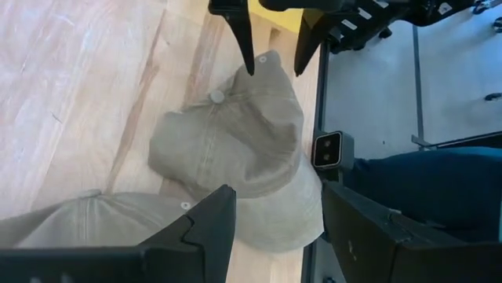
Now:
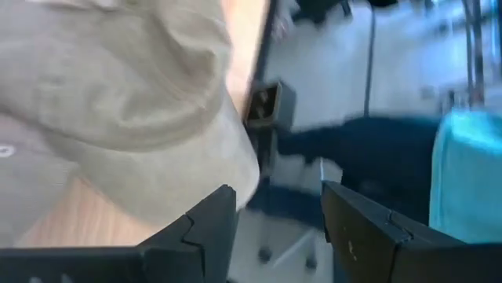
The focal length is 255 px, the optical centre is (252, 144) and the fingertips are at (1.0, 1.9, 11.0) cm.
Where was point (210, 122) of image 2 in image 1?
[295, 173]
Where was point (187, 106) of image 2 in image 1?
[283, 166]
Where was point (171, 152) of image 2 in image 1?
[271, 196]
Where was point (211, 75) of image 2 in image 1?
[295, 141]
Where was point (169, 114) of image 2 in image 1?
[272, 173]
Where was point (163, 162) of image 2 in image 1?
[266, 203]
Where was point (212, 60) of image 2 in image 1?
[294, 129]
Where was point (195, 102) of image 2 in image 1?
[288, 162]
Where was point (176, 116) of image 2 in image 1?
[277, 174]
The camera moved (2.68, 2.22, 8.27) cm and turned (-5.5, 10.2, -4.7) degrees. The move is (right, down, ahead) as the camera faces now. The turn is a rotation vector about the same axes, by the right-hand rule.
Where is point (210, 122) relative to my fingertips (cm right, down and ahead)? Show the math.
Match in image 1: (295, 173)
Lens distortion: small
With the camera's turn undone = (295, 173) rotated by (5.5, -10.2, 4.7) degrees = (248, 150)
Shift in x = 248 - 210 = 38 px
Pixels from centre = 248 - 252 = -4 px
Depth = (focal length × move right - pixels from centre × move ahead) / shift = (255 × 2.68 - (-4) × 8.27) / 38 = (683.4 - (-33.08)) / 38 = 716.48 / 38 = 18.9 cm
Right of the camera = (x - centre x) × depth / focal length = (210 - 252) × 18.9 / 255 = -3.1 cm
Down from the camera = (y - centre y) × depth / focal length = (122 - 144) × 18.9 / 255 = -1.6 cm
From the fingertips = (right, down, depth) - fingertips = (-3.1, -1.6, 18.9) - (1.0, 1.9, 11.0) = (-4.1, -3.5, 7.9) cm
Between the fingers? no
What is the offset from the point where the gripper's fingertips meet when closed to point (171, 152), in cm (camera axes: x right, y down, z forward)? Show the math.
Match in image 1: (271, 196)
Lens distortion: small
With the camera's turn undone = (271, 196) rotated by (5.5, -10.2, 4.7) degrees = (222, 171)
Shift in x = 222 - 171 = 51 px
Pixels from centre = 222 - 252 = -30 px
Depth = (focal length × move right - pixels from centre × move ahead) / shift = (255 × 2.68 - (-30) × 8.27) / 51 = (683.4 - (-248.1)) / 51 = 931.5 / 51 = 18.3 cm
Right of the camera = (x - centre x) × depth / focal length = (171 - 252) × 18.3 / 255 = -5.8 cm
Down from the camera = (y - centre y) × depth / focal length = (152 - 144) × 18.3 / 255 = 0.6 cm
From the fingertips = (right, down, depth) - fingertips = (-5.8, 0.6, 18.3) - (1.0, 1.9, 11.0) = (-6.8, -1.3, 7.3) cm
Between the fingers? no
